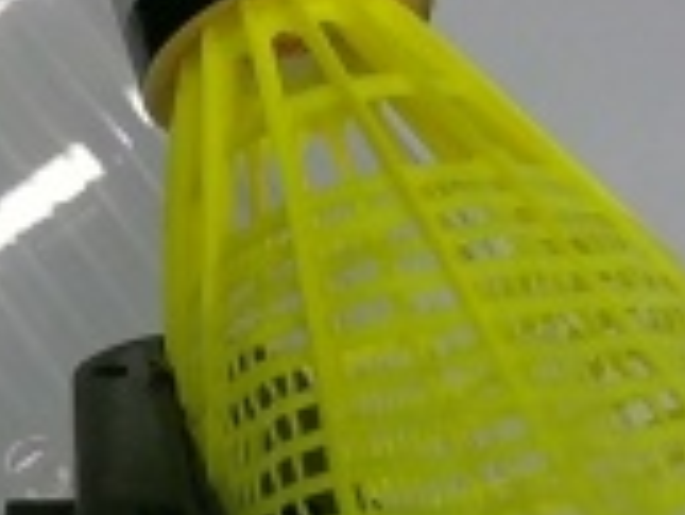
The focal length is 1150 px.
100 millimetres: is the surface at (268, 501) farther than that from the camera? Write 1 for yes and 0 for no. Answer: 0
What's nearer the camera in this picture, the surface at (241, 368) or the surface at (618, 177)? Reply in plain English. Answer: Going with the surface at (241, 368).
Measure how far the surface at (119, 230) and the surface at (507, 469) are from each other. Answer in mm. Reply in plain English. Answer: About 177 millimetres apart.
